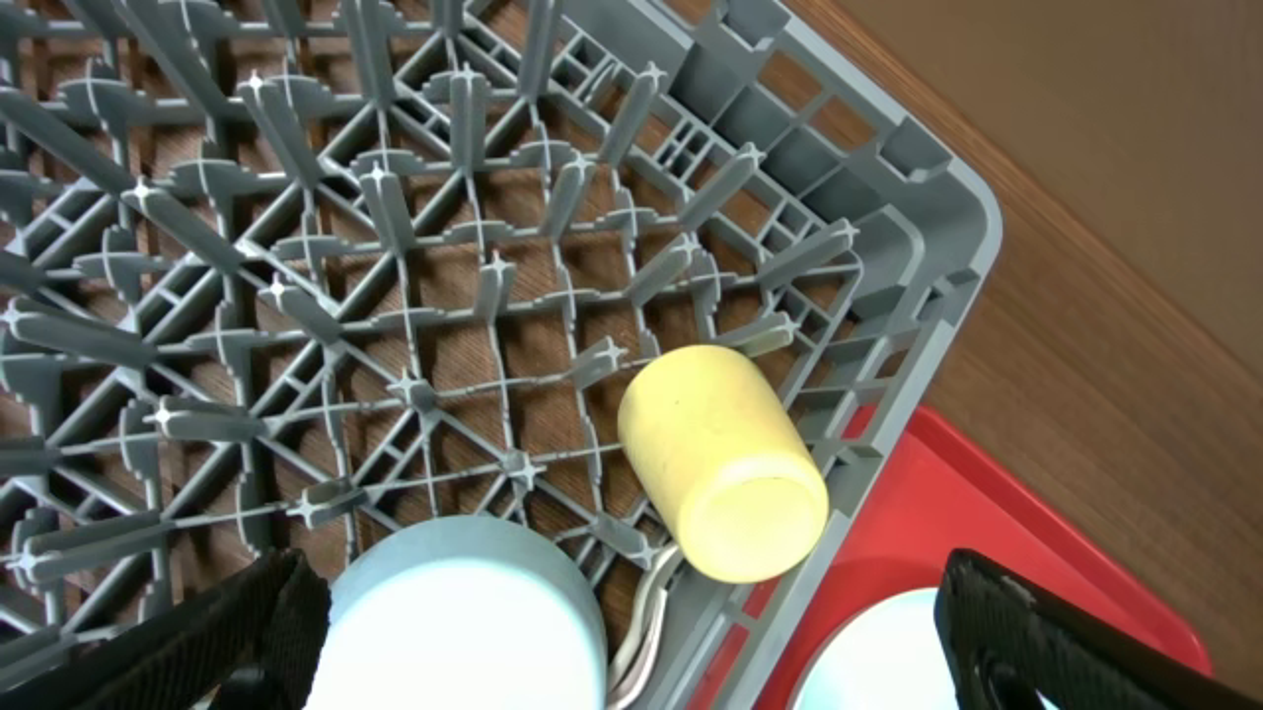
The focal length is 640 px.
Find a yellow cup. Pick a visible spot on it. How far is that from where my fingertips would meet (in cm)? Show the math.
Where the fingertips would meet: pixel (625, 583), depth ≈ 9.5 cm
Yellow cup: pixel (723, 464), depth ≈ 22.3 cm
Ahead = object depth - fingertip depth = 22.3 - 9.5 = 12.8 cm
Right of the fingertips ≈ 3.3 cm
Down from the fingertips ≈ 0.4 cm
Straight-line distance = √(ahead² + right² + down²) = √(12.8² + 3.3² + 0.4²) = 13.2 cm
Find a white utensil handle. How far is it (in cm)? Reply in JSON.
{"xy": [642, 608], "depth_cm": 27.8}
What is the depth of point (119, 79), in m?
0.295
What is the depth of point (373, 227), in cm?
30.5
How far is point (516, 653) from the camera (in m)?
0.215
